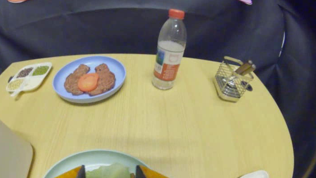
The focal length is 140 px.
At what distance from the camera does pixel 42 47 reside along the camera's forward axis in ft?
1.629

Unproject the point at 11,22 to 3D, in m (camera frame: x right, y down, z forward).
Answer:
(-0.623, -0.421, 0.325)

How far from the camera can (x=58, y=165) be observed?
0.152 metres

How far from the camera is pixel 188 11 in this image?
0.543 m

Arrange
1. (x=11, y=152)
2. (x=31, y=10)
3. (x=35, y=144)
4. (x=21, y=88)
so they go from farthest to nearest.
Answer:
(x=31, y=10), (x=21, y=88), (x=35, y=144), (x=11, y=152)

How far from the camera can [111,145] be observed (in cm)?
23.7

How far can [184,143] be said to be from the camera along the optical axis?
10.78 inches

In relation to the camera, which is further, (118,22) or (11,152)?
(118,22)

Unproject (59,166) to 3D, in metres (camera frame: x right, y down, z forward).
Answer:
(-0.147, 0.141, 0.154)

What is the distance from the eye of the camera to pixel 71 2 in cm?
41.6

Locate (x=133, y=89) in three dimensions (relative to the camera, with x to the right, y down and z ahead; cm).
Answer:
(-6.3, 0.1, 37.8)

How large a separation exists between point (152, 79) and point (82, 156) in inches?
11.08

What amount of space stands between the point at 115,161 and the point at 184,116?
0.634ft

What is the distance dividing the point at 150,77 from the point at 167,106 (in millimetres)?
132

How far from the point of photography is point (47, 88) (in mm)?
326

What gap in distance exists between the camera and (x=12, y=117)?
21.6cm

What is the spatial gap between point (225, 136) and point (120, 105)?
0.888ft

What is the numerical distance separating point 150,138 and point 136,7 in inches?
21.92

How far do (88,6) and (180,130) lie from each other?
610mm

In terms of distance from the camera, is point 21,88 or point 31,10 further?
point 31,10

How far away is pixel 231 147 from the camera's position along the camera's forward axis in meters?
0.280

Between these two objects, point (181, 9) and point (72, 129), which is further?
point (181, 9)

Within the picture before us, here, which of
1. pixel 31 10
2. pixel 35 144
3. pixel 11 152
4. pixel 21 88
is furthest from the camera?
pixel 31 10
